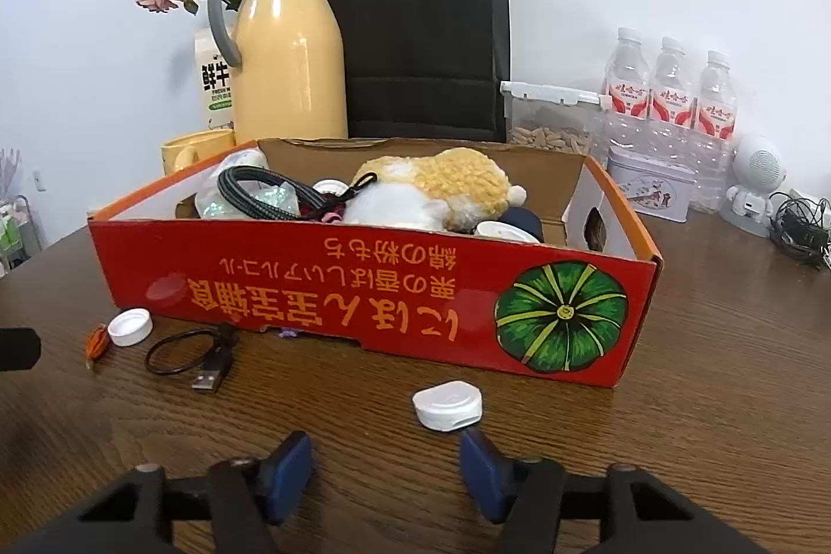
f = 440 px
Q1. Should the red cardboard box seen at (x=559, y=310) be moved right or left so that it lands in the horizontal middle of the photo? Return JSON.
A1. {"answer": "left"}

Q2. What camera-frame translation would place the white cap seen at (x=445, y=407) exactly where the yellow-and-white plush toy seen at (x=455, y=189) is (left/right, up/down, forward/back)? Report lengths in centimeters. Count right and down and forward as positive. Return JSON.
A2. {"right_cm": 1.7, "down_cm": -11.6, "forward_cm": 7.3}

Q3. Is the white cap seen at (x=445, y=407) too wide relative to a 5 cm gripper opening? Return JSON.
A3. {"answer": false}

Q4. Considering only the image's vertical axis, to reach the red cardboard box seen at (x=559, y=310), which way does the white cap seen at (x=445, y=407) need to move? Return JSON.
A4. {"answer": "up"}

